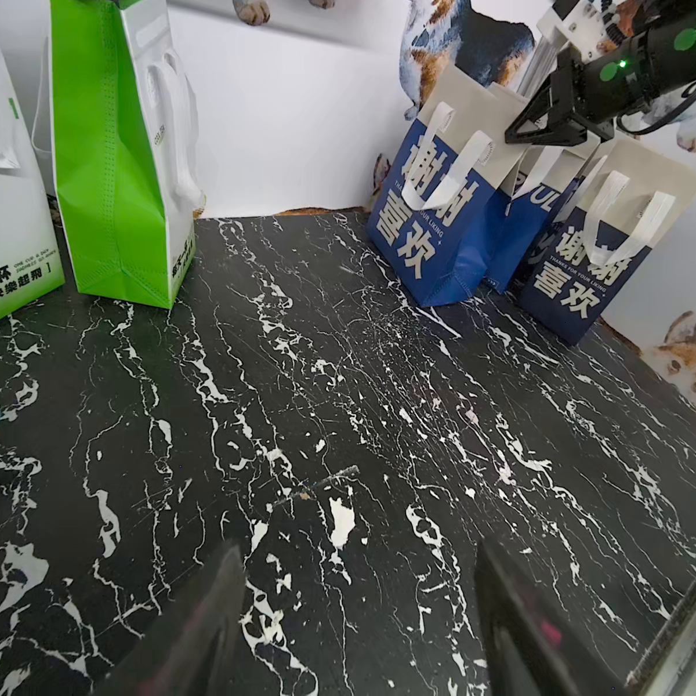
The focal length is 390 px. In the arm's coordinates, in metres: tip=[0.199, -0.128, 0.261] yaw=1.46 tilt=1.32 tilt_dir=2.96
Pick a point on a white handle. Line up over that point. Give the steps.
White handle: at (171, 80)
Spot straight below the gripper: below the picture
Offset right in the picture ≈ -0.166 m
Offset up in the picture ≈ 0.348 m
Picture right, in the arm's axes = (cos(yaw), sin(yaw)) = (cos(1.46), sin(1.46)) = (0.111, 0.994)
Picture up, in the arm's axes = (-sin(yaw), cos(yaw)) = (-0.994, 0.111)
Move = offset right * picture right + offset up * picture up = -0.166 * (0.111, 0.994) + 0.348 * (-0.994, 0.111) = (-0.364, -0.126) m
Goal = tip + move = (0.199, -0.128) + (-0.364, -0.126) = (-0.165, -0.254) m
Length of the move = sqrt((-0.364)^2 + (-0.126)^2) = 0.385 m
Lined up before the move (within 0.02 m)? 0.385 >= 0.02, so no
